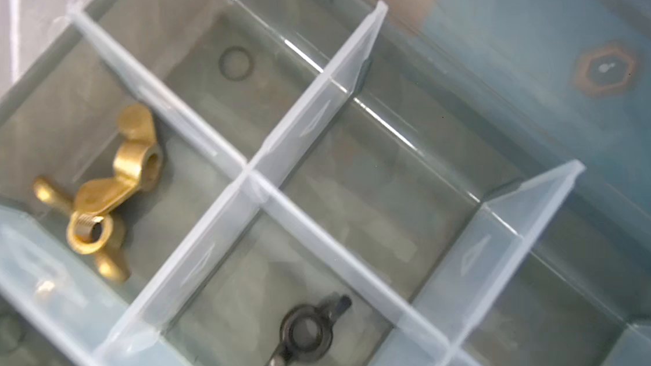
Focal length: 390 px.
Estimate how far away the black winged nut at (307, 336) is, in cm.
14.9
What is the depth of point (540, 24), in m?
0.181
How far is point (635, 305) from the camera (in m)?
0.150
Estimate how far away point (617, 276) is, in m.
0.144
